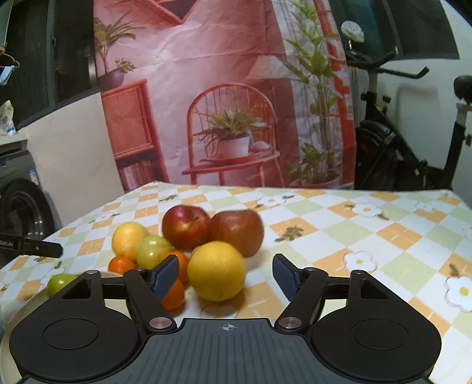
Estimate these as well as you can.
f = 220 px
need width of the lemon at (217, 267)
52 millimeters
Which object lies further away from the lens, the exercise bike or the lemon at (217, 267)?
the exercise bike
